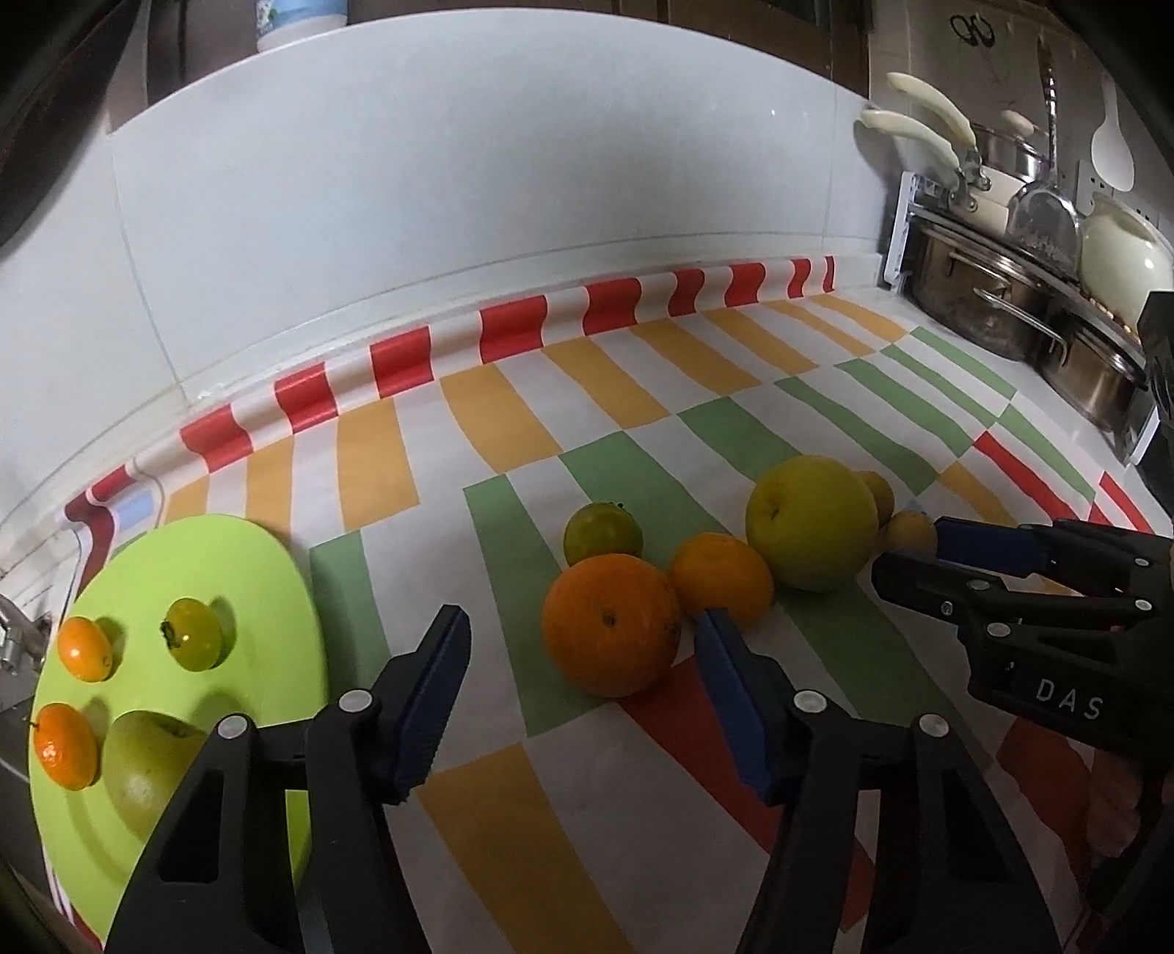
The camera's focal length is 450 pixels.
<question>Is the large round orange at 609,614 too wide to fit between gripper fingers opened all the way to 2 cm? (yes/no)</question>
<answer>yes</answer>
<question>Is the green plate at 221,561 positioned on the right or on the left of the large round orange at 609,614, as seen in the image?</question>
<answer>left</answer>
